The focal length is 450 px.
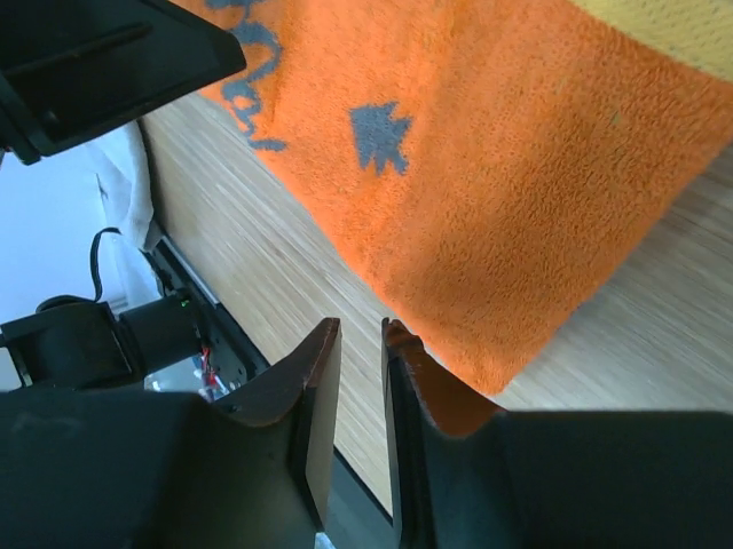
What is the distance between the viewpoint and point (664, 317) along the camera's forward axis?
0.12 m

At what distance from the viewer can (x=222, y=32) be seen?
16.8 cm

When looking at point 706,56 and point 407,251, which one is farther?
point 407,251

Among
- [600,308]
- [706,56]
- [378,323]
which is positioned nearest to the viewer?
[706,56]

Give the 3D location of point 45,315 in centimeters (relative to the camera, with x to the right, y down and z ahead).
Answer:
(-25.0, 3.2, 34.3)

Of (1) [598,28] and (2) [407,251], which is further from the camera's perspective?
(2) [407,251]

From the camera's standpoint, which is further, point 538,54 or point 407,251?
point 407,251

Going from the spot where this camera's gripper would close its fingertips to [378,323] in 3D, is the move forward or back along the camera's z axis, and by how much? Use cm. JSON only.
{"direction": "forward", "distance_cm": 7.3}

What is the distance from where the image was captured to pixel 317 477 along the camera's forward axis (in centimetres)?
8.9

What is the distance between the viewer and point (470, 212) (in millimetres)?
131

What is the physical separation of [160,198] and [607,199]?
41.3 cm

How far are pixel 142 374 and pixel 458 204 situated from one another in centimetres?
34.0

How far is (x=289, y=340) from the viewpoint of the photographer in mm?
309

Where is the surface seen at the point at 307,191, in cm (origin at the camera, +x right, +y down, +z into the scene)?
(-2.6, -3.6, 19.4)

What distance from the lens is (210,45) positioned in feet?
0.55

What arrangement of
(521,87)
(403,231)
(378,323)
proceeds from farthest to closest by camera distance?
(378,323)
(403,231)
(521,87)

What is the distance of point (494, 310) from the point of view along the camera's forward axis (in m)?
0.14

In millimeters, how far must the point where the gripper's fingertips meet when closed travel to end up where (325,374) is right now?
49

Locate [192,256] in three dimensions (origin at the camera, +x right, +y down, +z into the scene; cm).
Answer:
(-16.1, -1.6, 41.0)

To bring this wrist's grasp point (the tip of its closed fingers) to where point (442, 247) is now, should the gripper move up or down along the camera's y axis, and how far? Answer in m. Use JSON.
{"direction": "up", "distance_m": 0.027}

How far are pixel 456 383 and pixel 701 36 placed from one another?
0.257 ft

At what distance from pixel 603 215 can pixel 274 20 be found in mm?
147

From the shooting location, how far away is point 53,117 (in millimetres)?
140

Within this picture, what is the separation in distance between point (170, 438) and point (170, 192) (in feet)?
1.35

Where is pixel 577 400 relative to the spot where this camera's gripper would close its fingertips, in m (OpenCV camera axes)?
(0.073, 0.025, 0.000)

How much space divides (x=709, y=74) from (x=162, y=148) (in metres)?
0.39

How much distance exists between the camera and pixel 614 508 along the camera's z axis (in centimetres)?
3.0
